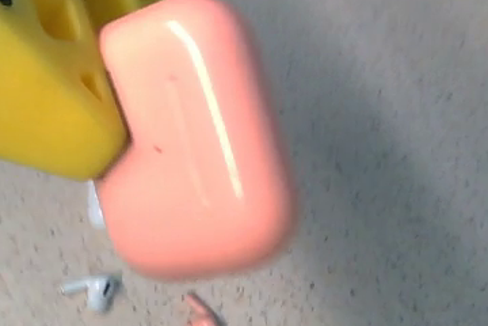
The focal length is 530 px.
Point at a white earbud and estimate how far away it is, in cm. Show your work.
Position in the image: (98, 287)
Endpoints: (73, 279), (113, 297)
Size in pixels = √((113 - 73)² + (297 - 279)²) = 44 px
Physical size ≈ 2.8 cm
Distance = focal length · physical size / size in pixels = 530 · 2.8 / 44 = 33.7 cm
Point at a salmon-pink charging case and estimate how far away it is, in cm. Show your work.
Position in the image: (198, 204)
Endpoints: (145, 9), (217, 273)
Size in pixels = √((217 - 145)² + (273 - 9)²) = 274 px
Physical size ≈ 5.5 cm
Distance = focal length · physical size / size in pixels = 530 · 5.5 / 274 = 10.6 cm
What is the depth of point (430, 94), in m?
0.436
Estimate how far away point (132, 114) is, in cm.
10.7
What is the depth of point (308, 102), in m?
0.424
